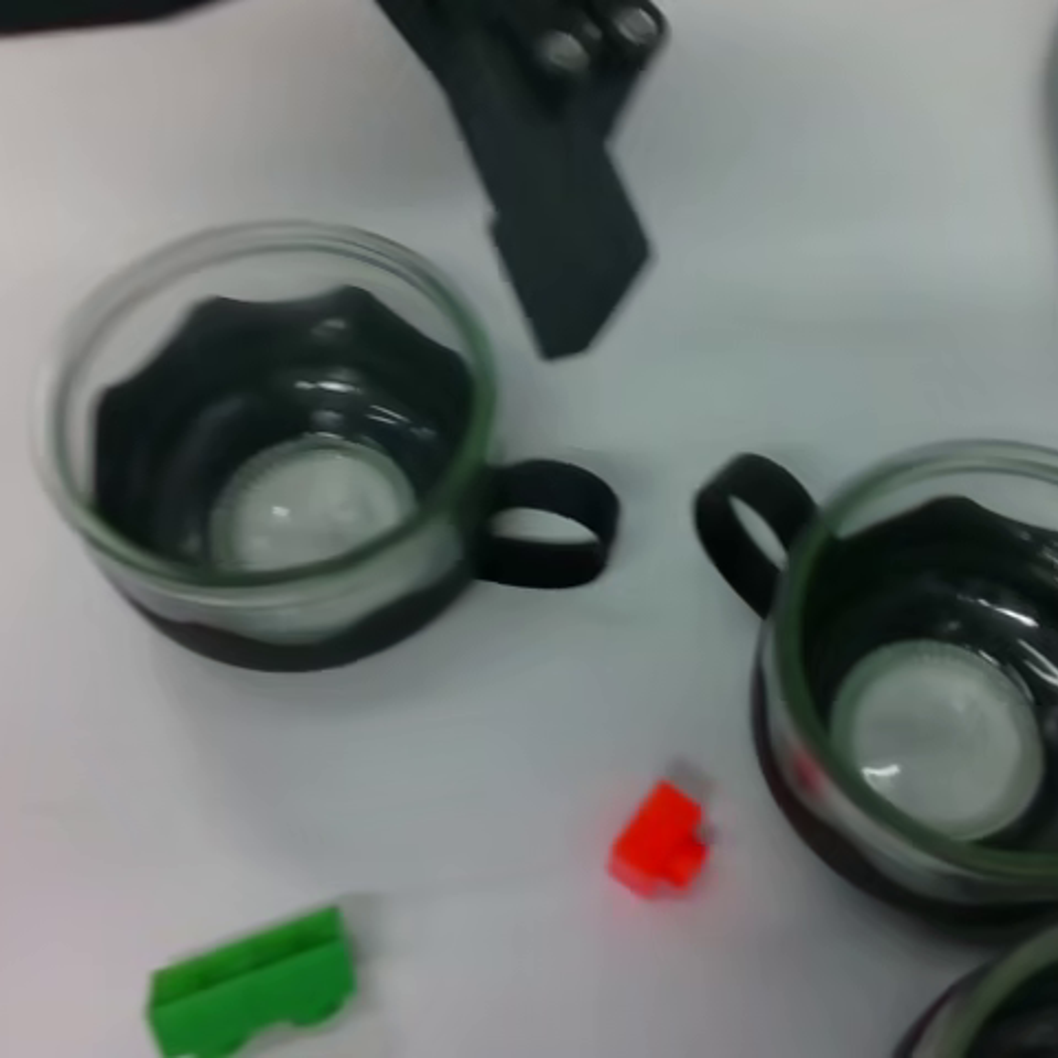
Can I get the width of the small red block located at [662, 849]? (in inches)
about 0.6 inches

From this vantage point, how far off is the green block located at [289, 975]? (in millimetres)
about 218 millimetres

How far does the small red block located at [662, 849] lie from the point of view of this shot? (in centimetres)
about 22.9 centimetres

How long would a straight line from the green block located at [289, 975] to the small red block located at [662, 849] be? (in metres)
about 0.064 metres

